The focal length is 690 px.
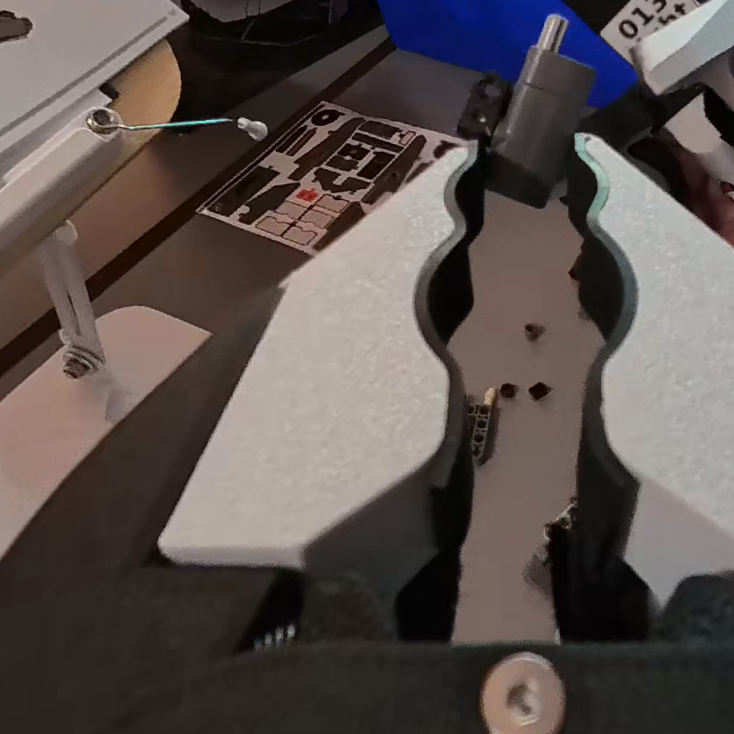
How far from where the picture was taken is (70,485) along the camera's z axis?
8.1cm

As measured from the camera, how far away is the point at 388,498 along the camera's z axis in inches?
2.85

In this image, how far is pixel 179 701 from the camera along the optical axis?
0.060 m

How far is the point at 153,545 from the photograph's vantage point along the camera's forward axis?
0.074 meters

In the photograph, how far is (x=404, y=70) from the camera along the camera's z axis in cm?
60.4

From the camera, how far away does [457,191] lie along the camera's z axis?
0.111m

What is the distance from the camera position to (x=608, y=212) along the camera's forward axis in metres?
0.100

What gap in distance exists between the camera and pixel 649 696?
52mm
